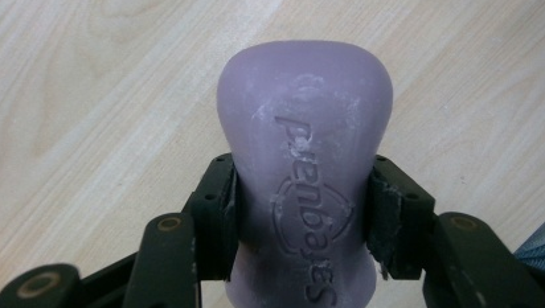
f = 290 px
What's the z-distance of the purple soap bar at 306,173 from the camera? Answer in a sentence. The distance between the lens and the purple soap bar at 306,173 is 6.6cm.
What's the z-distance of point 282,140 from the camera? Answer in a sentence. The distance between the lens and point 282,140 is 6.4cm.
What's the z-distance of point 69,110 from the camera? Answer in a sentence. The distance between the lens and point 69,110 is 16.1cm.
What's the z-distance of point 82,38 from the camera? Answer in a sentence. The distance between the lens and point 82,38 is 15.7cm.
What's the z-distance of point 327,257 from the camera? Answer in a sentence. The distance between the lens and point 327,257 is 7.1cm.
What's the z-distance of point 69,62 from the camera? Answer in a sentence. The distance between the lens and point 69,62 is 15.9cm.
